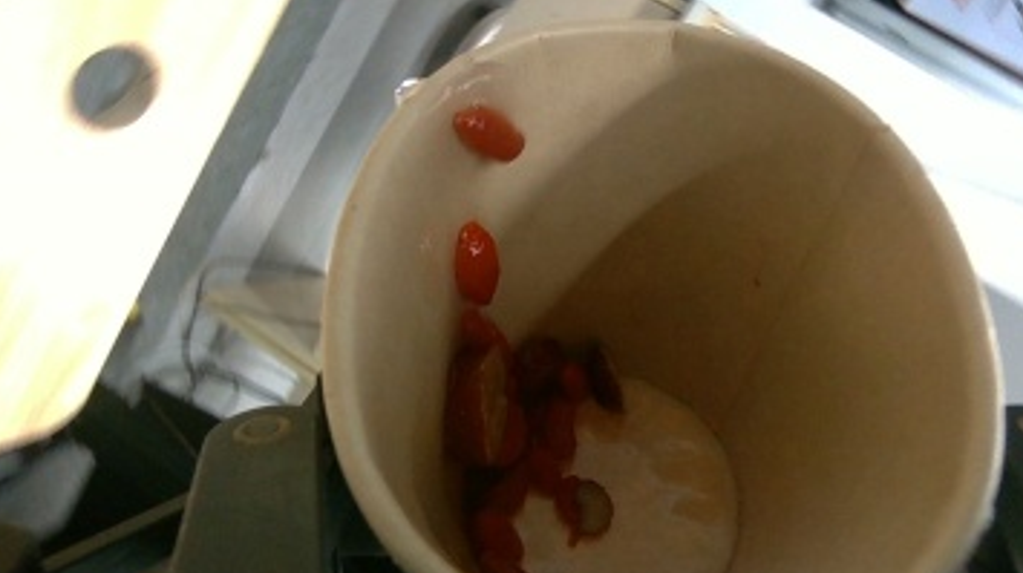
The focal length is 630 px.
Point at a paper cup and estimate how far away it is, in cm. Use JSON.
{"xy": [710, 211], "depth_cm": 11.9}
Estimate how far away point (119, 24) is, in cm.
30.6
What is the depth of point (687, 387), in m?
0.16
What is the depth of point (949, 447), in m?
0.07
